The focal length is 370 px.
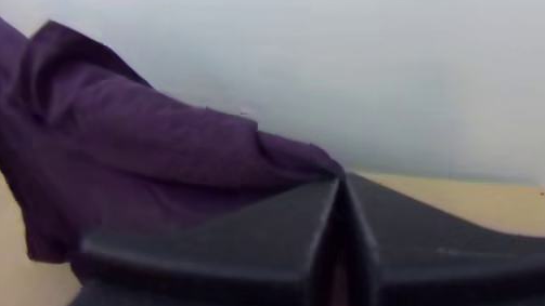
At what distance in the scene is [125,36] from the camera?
719 mm

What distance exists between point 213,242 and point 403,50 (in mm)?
569

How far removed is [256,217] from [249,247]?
0.052ft

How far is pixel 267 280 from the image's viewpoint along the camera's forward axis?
0.04 metres

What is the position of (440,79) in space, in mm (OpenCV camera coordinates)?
(275, -117, 559)

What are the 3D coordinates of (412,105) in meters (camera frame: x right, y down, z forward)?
(0.240, -0.079, 0.606)

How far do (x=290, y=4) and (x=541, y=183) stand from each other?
610 millimetres

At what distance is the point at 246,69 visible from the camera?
66.9 centimetres

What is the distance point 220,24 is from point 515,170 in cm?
62.8

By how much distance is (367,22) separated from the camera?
539 millimetres

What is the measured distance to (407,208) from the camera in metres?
0.07

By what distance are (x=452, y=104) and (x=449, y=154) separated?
0.362 feet

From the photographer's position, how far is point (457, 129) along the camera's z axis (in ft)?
1.99

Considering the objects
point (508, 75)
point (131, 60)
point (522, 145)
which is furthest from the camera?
point (131, 60)

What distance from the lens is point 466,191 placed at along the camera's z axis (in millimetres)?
574

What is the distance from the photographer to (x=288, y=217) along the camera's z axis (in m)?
0.07

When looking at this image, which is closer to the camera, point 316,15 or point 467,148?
point 316,15

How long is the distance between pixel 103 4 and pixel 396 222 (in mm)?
802

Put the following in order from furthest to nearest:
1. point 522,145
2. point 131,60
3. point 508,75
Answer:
point 131,60 → point 522,145 → point 508,75

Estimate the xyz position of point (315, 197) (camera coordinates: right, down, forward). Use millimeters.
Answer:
(9, 10, 81)

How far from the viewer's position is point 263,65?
2.141ft

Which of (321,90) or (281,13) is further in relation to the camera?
(321,90)
